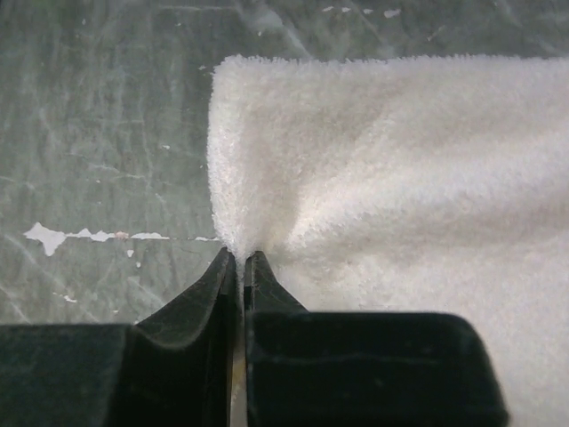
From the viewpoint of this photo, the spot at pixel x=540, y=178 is 11.5 cm away.
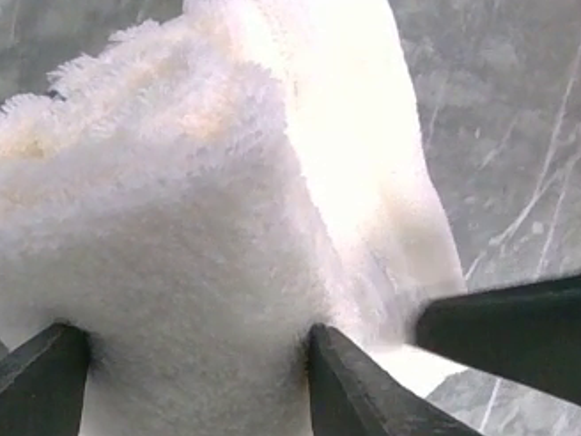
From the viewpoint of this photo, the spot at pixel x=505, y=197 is 29.3 cm away.
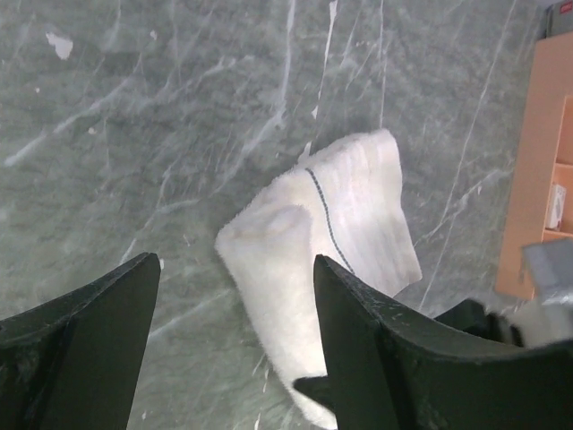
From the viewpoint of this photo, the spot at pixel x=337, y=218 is 30.4 cm away.
